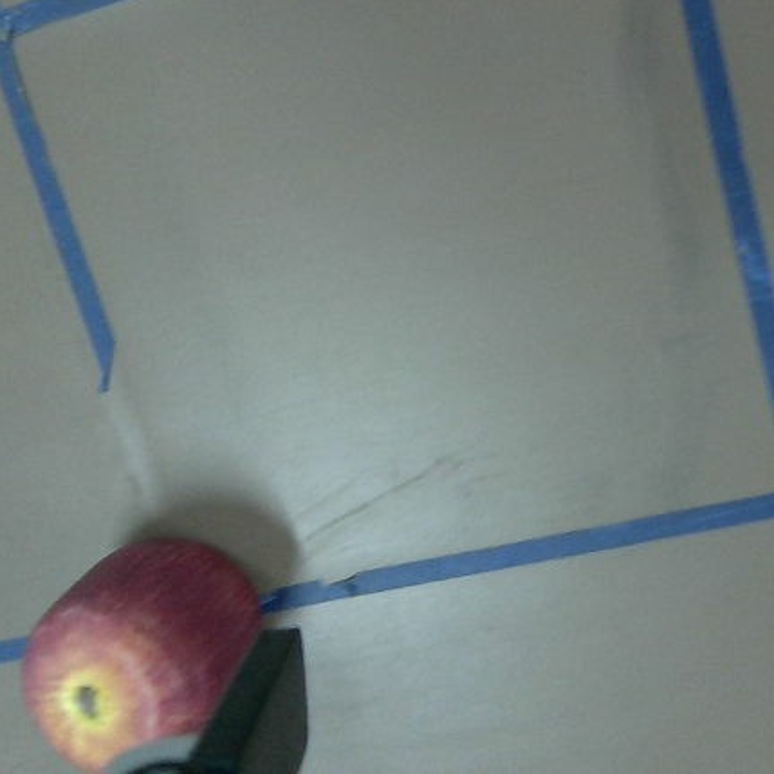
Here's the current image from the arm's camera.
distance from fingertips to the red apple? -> Estimated at 0.184 metres.
